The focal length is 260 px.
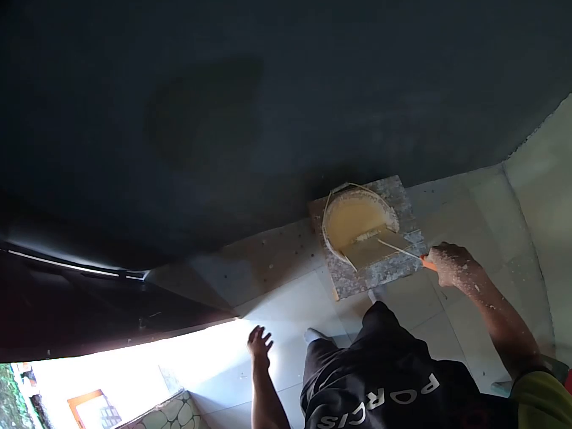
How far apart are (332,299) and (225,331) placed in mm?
671

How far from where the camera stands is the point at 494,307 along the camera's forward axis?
29.7 centimetres

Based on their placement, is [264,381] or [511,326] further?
[264,381]

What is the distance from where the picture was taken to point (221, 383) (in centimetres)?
136.4

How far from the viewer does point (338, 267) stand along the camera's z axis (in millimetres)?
1067

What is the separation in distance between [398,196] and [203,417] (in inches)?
73.02

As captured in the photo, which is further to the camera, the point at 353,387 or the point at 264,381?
the point at 264,381

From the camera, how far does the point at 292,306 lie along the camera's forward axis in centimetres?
147.6

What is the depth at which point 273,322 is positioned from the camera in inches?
57.61

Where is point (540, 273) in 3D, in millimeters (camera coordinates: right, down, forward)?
(1852, 396, 1181)

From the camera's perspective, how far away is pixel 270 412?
0.435 metres

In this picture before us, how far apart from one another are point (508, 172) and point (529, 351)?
1722 mm

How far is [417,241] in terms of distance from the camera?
1.039 metres

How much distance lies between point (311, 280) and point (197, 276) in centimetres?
74.0

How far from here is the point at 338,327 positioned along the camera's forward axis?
1.383 meters

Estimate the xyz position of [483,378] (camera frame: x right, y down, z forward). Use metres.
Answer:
(1.265, 1.071, 1.073)

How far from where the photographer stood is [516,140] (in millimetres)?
1131

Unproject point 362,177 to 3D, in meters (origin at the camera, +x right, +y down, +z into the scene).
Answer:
(0.326, -0.162, 1.079)

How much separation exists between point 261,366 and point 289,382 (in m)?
0.961

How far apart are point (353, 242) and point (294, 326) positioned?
76.1 cm
